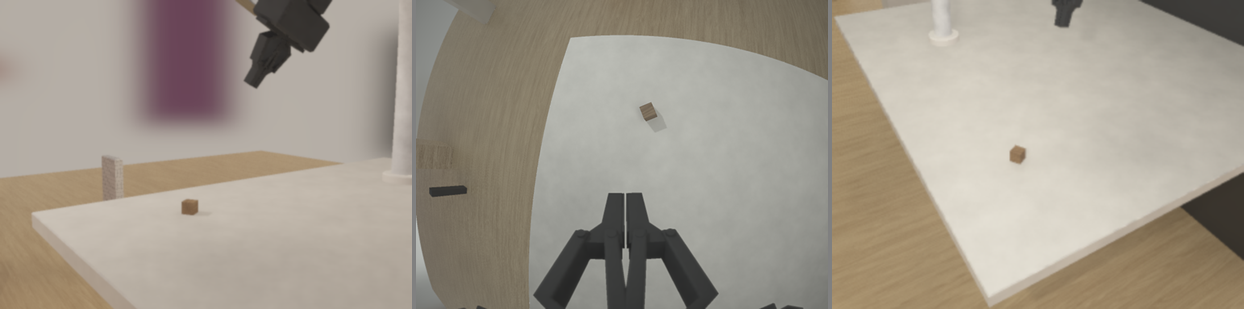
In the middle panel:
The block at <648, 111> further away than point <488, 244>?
no

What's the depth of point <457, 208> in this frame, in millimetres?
1660 millimetres, roughly.

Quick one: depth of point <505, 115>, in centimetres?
Roughly 142.1 centimetres from the viewpoint.

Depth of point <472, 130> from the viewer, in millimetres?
About 1580 millimetres.

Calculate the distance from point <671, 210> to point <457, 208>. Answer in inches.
The distance is about 97.8 inches.

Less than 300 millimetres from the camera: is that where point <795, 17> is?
no

